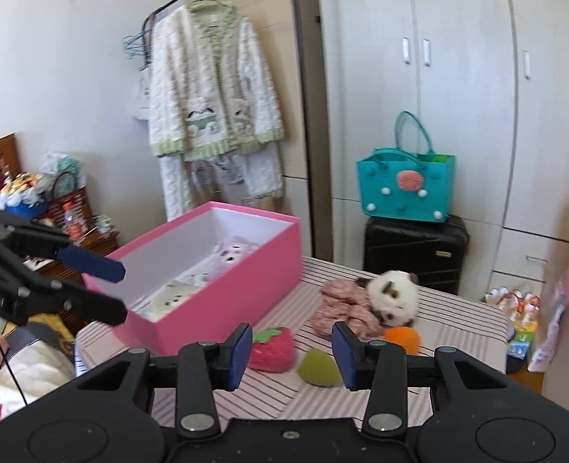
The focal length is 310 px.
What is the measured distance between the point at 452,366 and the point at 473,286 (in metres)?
1.292

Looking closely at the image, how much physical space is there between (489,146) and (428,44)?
15.94 inches

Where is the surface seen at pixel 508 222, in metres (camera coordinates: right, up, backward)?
(0.820, 0.050, -0.958)

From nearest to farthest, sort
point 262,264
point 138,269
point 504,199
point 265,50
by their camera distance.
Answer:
point 262,264
point 138,269
point 504,199
point 265,50

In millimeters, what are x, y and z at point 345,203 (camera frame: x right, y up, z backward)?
(250, 118, -1301)

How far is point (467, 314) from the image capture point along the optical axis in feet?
1.370

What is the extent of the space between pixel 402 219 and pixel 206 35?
101.0 cm

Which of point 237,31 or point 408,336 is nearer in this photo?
point 408,336

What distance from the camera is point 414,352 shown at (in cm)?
34.5

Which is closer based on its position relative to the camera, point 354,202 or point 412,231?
point 412,231

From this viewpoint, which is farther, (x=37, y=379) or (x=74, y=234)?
(x=74, y=234)

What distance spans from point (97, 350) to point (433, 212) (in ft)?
3.185

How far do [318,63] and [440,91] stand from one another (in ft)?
2.039

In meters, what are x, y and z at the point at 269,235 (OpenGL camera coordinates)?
(-0.026, -0.007, -0.545)

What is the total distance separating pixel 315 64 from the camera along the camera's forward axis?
1312mm

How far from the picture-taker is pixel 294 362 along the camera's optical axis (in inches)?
14.73

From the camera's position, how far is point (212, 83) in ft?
3.641

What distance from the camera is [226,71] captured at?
115.1 centimetres

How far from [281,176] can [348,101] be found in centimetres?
53.6

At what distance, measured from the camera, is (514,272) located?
100.5 cm

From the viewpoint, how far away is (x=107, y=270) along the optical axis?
228 mm

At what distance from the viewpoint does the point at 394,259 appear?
101.9cm

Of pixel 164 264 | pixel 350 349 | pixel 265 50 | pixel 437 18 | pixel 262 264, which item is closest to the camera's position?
pixel 350 349
